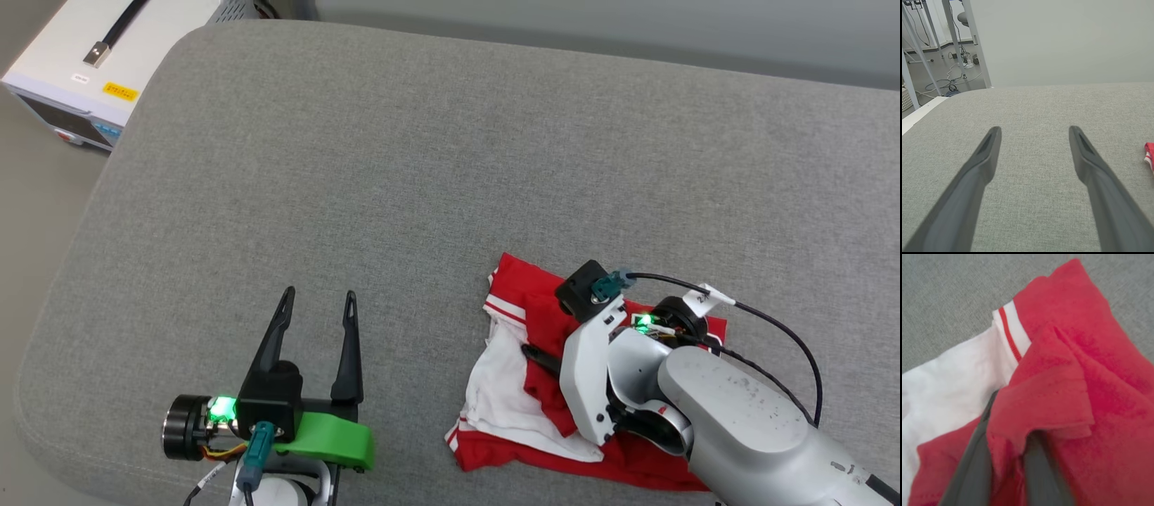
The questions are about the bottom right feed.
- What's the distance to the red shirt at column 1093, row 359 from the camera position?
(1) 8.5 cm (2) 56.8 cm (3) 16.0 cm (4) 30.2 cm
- 1
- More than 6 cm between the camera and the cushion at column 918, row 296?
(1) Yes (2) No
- 1
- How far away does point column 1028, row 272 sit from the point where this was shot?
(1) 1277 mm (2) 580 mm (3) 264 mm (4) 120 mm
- 4
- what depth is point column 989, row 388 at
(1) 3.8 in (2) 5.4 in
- 1
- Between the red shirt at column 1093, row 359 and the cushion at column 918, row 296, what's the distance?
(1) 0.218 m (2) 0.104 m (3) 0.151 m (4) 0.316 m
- 3
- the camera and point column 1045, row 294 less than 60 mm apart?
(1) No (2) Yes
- 1
